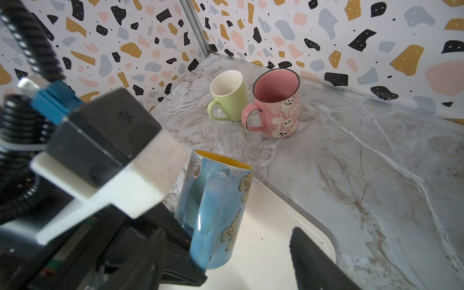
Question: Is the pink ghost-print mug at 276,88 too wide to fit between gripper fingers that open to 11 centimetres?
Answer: No

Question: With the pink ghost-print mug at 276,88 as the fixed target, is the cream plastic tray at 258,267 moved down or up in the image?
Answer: Up

